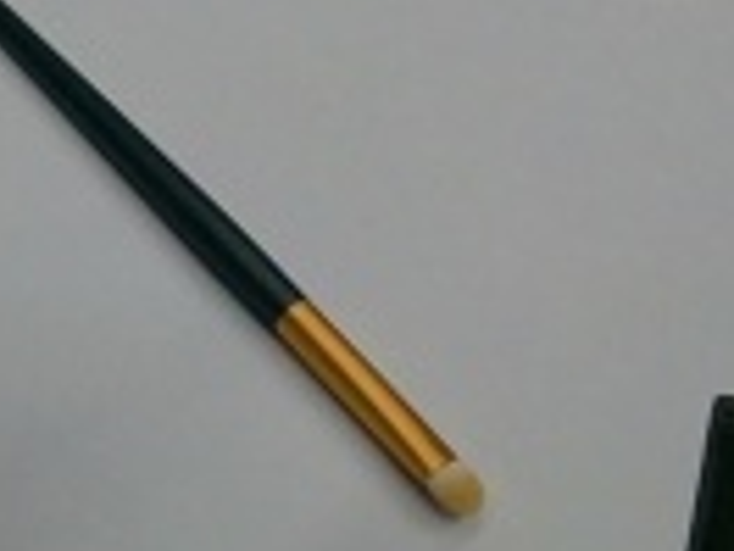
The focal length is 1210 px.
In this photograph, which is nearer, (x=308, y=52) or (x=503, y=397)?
(x=503, y=397)

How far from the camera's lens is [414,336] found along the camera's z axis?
8.32 inches

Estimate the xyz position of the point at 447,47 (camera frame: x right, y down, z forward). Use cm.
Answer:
(1.6, -4.8, 27.0)

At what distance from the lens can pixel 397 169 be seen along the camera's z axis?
9.42 inches

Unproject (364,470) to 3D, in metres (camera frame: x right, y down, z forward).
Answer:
(-0.001, 0.030, 0.190)

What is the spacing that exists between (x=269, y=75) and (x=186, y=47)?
0.058 feet

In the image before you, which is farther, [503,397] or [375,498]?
[503,397]

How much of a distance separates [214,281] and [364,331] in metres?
0.027

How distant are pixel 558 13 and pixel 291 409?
0.136 meters

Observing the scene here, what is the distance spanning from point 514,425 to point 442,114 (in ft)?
0.250

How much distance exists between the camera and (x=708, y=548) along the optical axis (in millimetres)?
100

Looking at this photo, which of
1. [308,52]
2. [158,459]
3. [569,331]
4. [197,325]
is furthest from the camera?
[308,52]

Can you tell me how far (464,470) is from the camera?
188 millimetres

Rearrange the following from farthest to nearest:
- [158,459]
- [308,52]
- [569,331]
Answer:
[308,52] > [569,331] > [158,459]

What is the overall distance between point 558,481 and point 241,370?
2.11 inches

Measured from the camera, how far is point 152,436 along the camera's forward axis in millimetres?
181

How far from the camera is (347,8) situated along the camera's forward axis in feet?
0.885

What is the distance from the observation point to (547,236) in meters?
0.239

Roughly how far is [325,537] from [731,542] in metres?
0.090

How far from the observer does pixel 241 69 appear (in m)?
0.246

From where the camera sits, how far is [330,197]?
22.9 centimetres

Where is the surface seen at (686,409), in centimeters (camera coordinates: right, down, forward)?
(5.3, 2.3, 21.9)

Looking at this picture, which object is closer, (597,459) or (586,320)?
(597,459)
